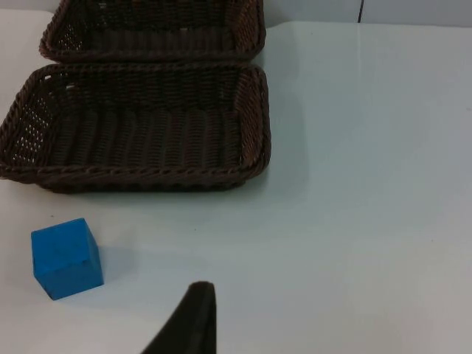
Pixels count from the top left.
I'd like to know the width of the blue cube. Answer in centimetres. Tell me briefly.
roughly 6.2 cm

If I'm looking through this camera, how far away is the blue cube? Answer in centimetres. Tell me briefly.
Around 40.5 cm.

